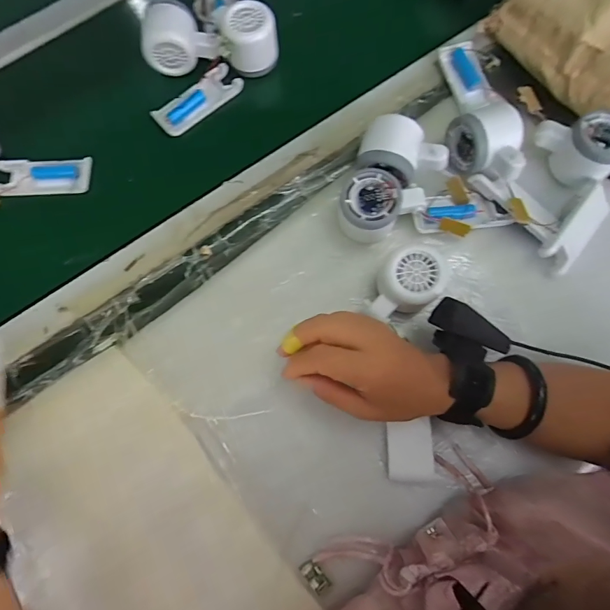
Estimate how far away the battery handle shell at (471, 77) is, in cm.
44.8
